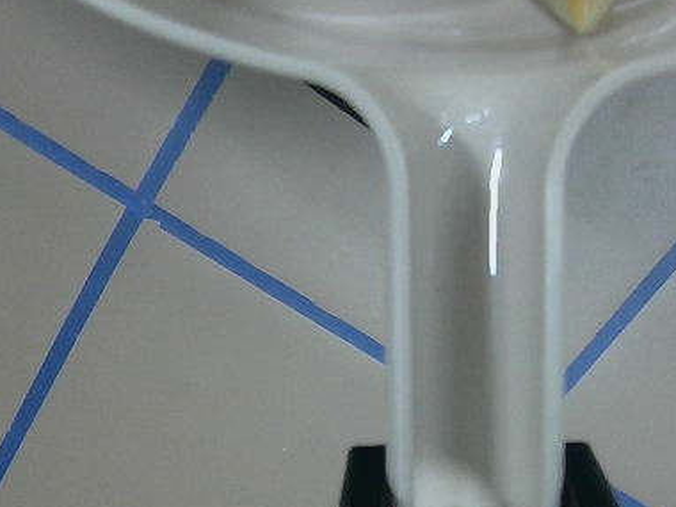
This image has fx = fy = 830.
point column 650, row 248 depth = 0.408 m.
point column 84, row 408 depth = 0.467 m.
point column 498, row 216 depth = 0.151 m.
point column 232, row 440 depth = 0.459 m.
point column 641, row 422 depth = 0.435 m.
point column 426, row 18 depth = 0.191 m.
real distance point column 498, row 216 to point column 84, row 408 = 0.369 m.
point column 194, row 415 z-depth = 0.458 m.
